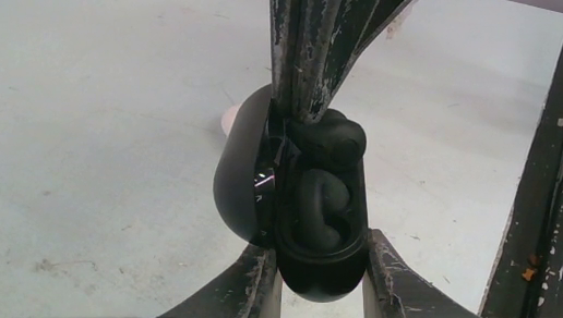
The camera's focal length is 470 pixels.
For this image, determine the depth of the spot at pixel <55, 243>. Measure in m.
It's 0.342 m away.
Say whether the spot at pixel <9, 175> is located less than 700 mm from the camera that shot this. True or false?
true
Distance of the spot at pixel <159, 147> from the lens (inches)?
Depth: 16.3 in.
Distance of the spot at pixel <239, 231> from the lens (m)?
0.117 m.
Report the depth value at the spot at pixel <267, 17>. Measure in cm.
Around 59.6 cm.
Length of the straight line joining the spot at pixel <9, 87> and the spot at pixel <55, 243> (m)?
0.222 m or so.
